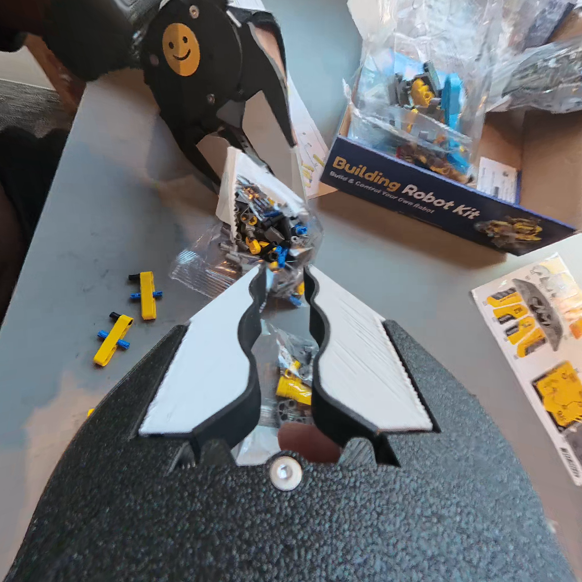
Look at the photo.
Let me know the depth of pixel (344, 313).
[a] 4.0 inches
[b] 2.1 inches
a
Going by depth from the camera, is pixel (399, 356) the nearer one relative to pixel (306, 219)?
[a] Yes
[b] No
a
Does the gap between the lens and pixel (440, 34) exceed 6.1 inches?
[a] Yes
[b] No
a
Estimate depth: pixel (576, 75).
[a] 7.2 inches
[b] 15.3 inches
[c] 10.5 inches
c
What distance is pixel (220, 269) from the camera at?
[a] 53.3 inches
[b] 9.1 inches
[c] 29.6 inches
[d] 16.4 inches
b
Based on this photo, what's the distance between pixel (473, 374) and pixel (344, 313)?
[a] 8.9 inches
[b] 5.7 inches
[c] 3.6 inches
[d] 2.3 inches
a
